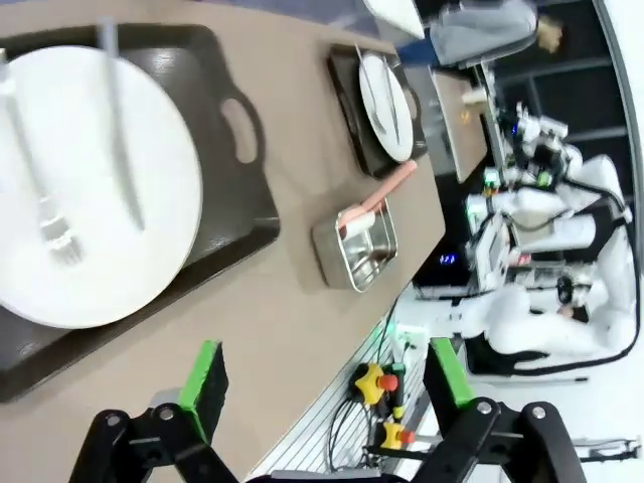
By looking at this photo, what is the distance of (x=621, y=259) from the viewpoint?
24.61 inches

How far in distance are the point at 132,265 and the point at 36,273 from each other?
9.2cm

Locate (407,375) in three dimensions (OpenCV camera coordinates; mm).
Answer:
(275, 411, 1098)

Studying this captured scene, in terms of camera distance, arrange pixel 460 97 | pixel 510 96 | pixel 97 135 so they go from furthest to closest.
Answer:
pixel 510 96 > pixel 460 97 > pixel 97 135

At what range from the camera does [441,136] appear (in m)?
1.895

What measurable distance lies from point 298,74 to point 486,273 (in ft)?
6.513

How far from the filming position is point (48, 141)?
24.1 cm

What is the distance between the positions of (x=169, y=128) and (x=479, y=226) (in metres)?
2.084

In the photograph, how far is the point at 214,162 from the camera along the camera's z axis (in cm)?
40.7

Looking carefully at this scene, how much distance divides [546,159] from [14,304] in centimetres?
96.7

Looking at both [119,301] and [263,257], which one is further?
[263,257]

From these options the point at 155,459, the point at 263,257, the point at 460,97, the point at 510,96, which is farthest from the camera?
the point at 510,96

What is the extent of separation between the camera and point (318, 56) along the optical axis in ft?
2.040

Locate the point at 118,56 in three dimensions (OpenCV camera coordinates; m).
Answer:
(-0.215, -0.202, 0.309)

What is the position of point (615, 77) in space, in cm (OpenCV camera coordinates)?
(306.4, -175.9, 260.3)

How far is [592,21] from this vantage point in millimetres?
2499

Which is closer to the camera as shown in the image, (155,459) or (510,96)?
(155,459)

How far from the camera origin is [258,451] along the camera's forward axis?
413 mm

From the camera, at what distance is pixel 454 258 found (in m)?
2.944

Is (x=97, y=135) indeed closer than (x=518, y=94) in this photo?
Yes

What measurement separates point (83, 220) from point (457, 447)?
0.315 meters

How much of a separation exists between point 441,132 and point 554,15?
2.706 metres

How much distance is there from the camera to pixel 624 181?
2.961 meters
